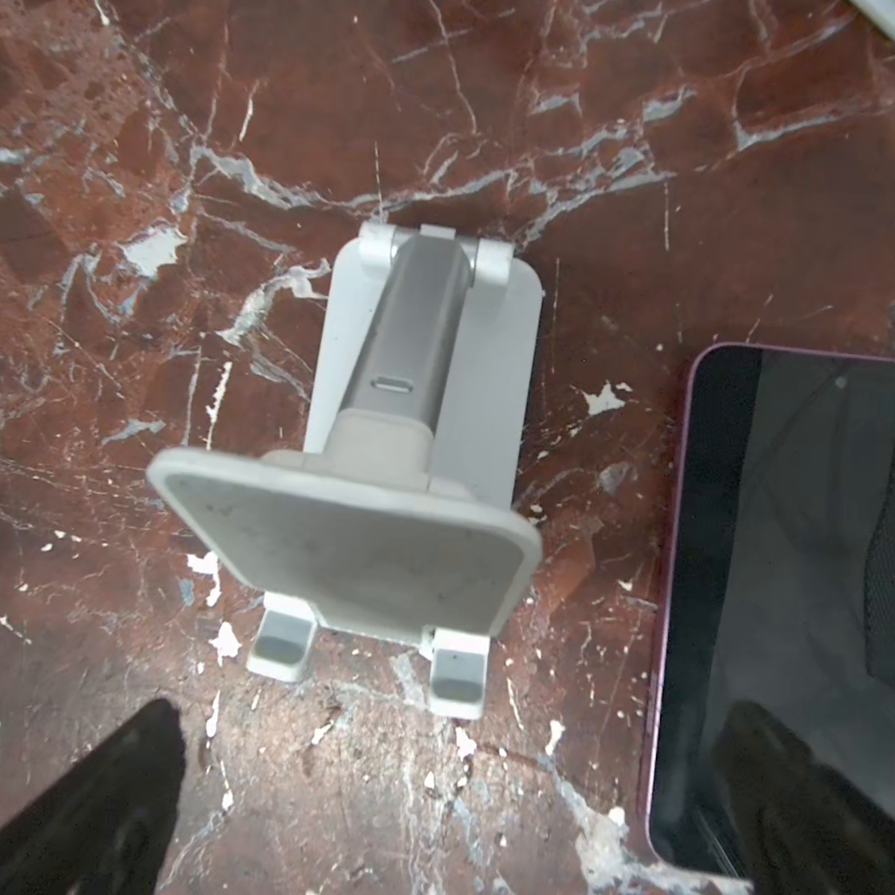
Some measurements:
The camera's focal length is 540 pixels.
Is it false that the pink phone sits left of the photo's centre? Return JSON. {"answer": "yes"}
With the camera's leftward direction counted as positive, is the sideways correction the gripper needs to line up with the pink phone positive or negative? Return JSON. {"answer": "negative"}
